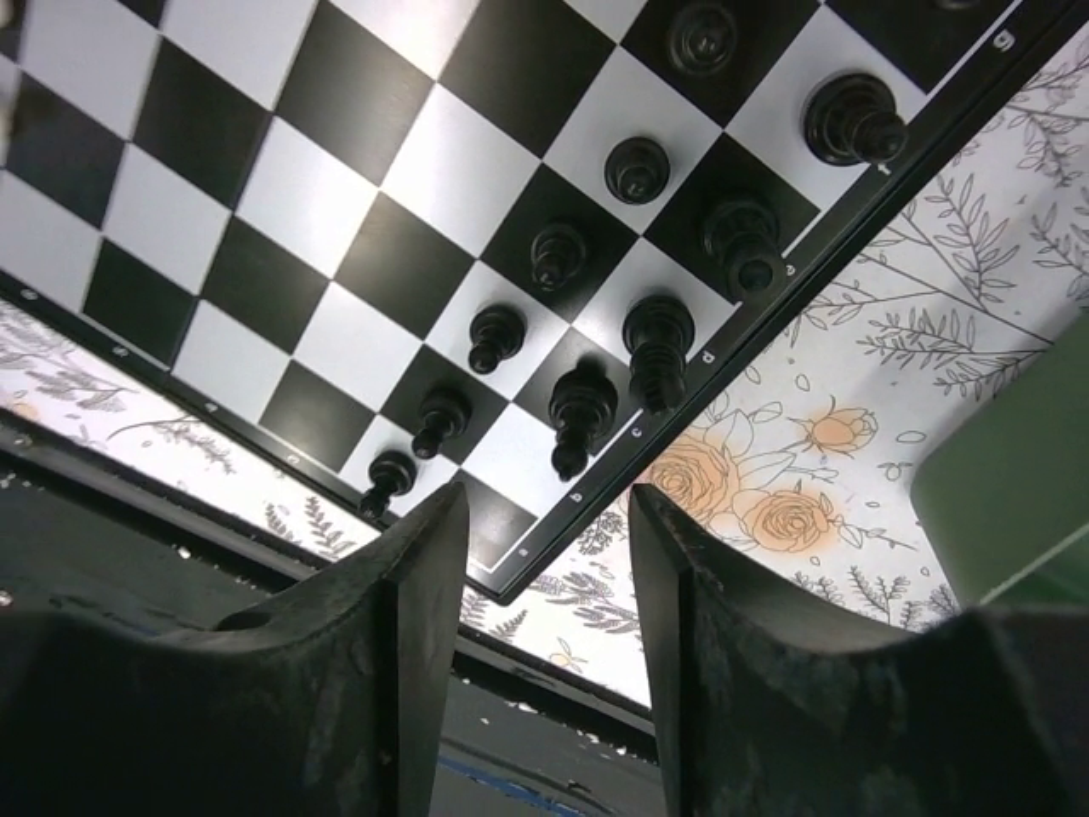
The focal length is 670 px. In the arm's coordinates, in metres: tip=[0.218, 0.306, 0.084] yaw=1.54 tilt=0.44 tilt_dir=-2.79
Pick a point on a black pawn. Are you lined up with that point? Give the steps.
Black pawn: at (444, 409)
Going straight down, the gripper lands at: (565, 437)
Offset right in the picture: about -0.039 m
Offset up in the picture: about -0.003 m
Picture right, in the arm's axes = (cos(yaw), sin(yaw)) = (cos(1.54), sin(1.54)) = (0.031, 1.000)
Picture up, in the arm's axes = (-sin(yaw), cos(yaw)) = (-1.000, 0.031)
Move = offset right * picture right + offset up * picture up = -0.039 * (0.031, 1.000) + (-0.003) * (-1.000, 0.031) = (0.002, -0.039) m
New position = tip + move = (0.218, 0.306) + (0.002, -0.039) = (0.220, 0.267) m
Length of the move = sqrt(0.002^2 + (-0.039)^2) = 0.039 m
Lined up (within 0.02 m)? 0.039 >= 0.02, so no
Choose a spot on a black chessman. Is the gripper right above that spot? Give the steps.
Black chessman: at (659, 331)
Going straight down, the gripper lands at: (565, 437)
Offset right in the picture: about 0.023 m
Offset up in the picture: about 0.027 m
Picture right, in the arm's axes = (cos(yaw), sin(yaw)) = (cos(1.54), sin(1.54)) = (0.031, 1.000)
Picture up, in the arm's axes = (-sin(yaw), cos(yaw)) = (-1.000, 0.031)
Move = offset right * picture right + offset up * picture up = 0.023 * (0.031, 1.000) + 0.027 * (-1.000, 0.031) = (-0.026, 0.024) m
New position = tip + move = (0.218, 0.306) + (-0.026, 0.024) = (0.192, 0.330) m
Length of the move = sqrt((-0.026)^2 + 0.024^2) = 0.035 m
Lined up (within 0.02 m)? 0.035 >= 0.02, so no
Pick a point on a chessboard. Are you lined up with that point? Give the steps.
Chessboard: at (426, 245)
Going straight down, the gripper lands at: (565, 437)
Offset right in the picture: about -0.041 m
Offset up in the picture: about 0.045 m
Picture right, in the arm's axes = (cos(yaw), sin(yaw)) = (cos(1.54), sin(1.54)) = (0.031, 1.000)
Picture up, in the arm's axes = (-sin(yaw), cos(yaw)) = (-1.000, 0.031)
Move = offset right * picture right + offset up * picture up = -0.041 * (0.031, 1.000) + 0.045 * (-1.000, 0.031) = (-0.046, -0.040) m
New position = tip + move = (0.218, 0.306) + (-0.046, -0.040) = (0.172, 0.266) m
Length of the move = sqrt((-0.046)^2 + (-0.040)^2) = 0.061 m
Lined up (within 0.02 m)? 0.061 >= 0.02, so no
